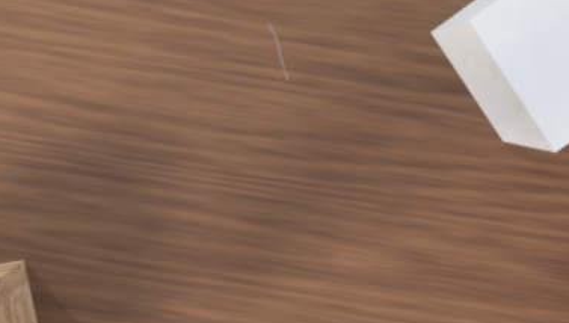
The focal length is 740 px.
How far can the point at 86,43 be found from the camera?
16.7 cm

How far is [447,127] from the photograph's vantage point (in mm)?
173

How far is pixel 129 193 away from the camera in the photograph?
0.561 ft

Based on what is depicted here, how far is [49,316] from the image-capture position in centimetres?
17.3

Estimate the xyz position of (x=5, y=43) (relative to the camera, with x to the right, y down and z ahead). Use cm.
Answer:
(-6.3, -2.7, 16.7)

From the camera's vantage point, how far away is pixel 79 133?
16.9 centimetres

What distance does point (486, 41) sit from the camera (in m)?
0.142

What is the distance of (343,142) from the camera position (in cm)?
17.2

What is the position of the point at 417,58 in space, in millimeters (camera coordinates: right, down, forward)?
(29, -23, 171)

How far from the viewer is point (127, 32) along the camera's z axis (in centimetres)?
16.8
